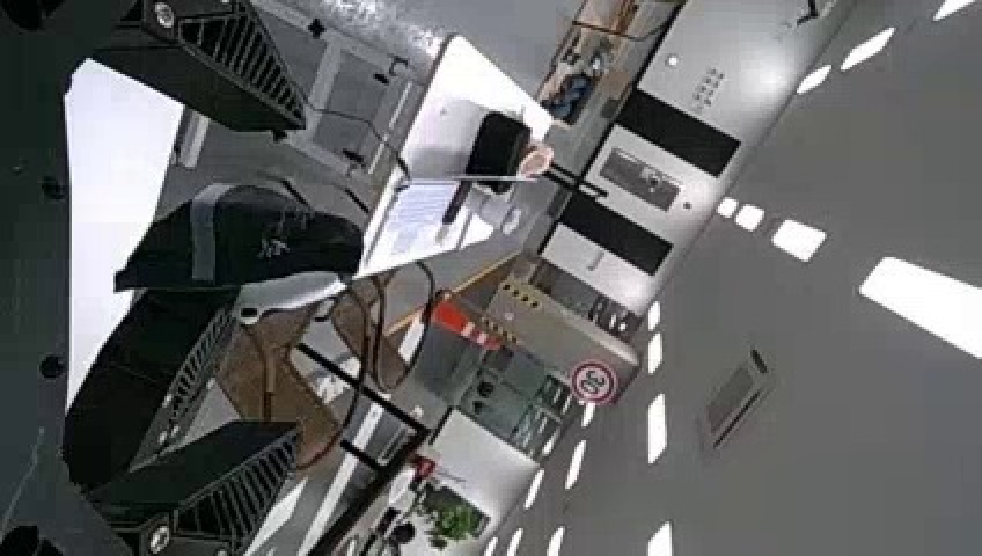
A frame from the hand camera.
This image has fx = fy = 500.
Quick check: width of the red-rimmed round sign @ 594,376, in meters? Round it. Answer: approximately 0.45 meters
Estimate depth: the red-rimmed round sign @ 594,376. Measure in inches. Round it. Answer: approximately 192 inches
